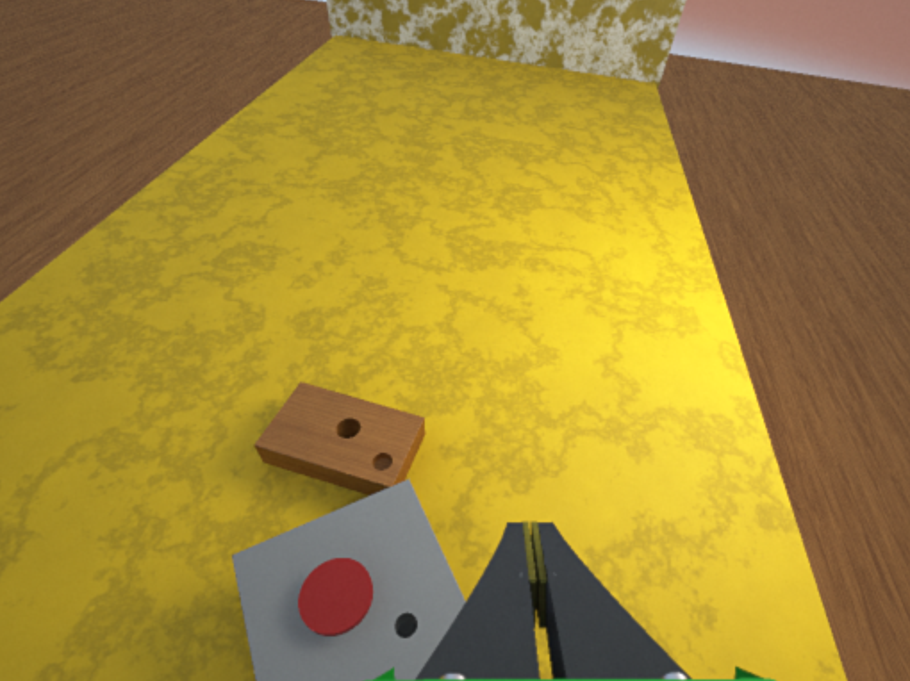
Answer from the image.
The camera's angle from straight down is 44 degrees.
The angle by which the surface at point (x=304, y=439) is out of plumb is 90 degrees.
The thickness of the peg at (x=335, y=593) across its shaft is 5 cm.
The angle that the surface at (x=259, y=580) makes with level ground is 0 degrees.
